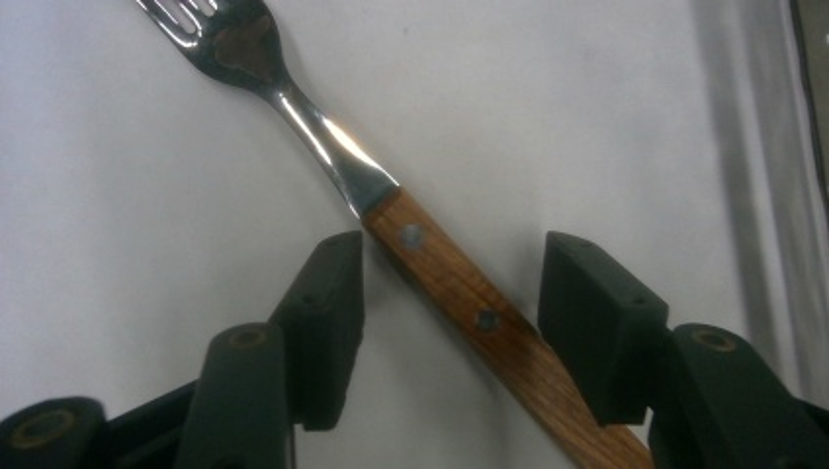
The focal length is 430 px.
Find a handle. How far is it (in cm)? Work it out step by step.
Location: (511, 346)
Opposite edges: (485, 362), (526, 323)
Apparent size = sqrt((526 - 485)**2 + (362 - 323)**2) = 57 px
True size ~ 1.4 cm
Depth = focal length * true size / apparent size = 430 * 1.4 / 57 = 10.6 cm
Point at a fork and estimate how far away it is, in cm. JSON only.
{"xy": [229, 43], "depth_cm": 10.4}
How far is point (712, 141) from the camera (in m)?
0.112
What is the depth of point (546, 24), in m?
0.110
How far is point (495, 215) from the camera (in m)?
0.112
